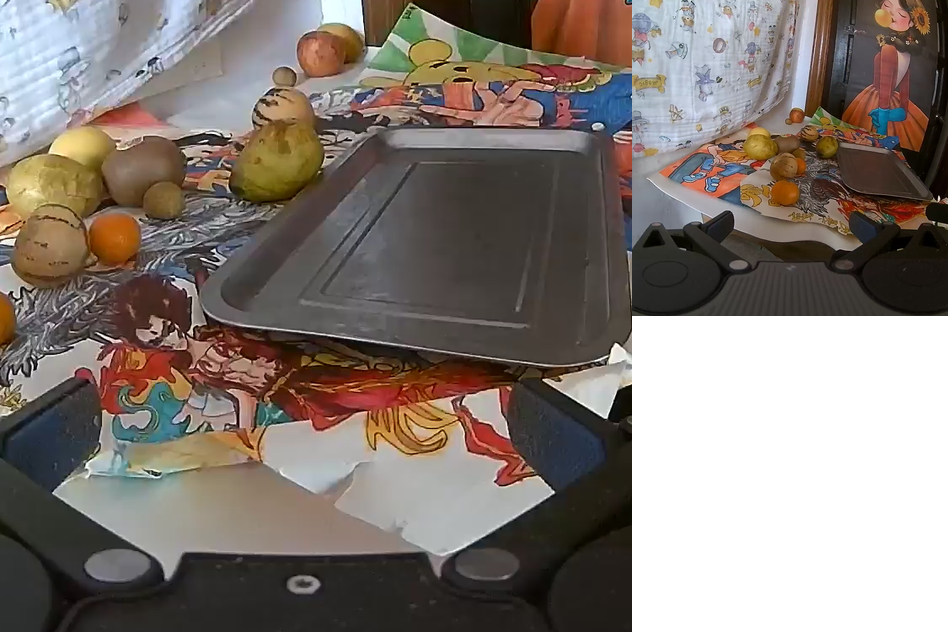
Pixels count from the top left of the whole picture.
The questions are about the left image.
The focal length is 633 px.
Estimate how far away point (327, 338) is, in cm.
29.0
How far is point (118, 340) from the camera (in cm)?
28.2
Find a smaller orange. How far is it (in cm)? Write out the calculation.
Position in the image: (114, 236)
Edge pixels: (114, 213), (114, 267)
Size in pixels = 267 - 213 = 54 px
Physical size: about 3.3 cm
Depth = focal length * physical size / size in pixels = 633 * 3.3 / 54 = 38.7 cm
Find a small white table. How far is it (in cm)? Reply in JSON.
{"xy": [212, 529], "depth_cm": 19.8}
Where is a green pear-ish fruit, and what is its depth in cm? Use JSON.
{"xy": [275, 161], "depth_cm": 42.1}
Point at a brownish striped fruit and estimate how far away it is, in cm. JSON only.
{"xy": [50, 245], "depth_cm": 33.5}
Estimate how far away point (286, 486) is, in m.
0.211
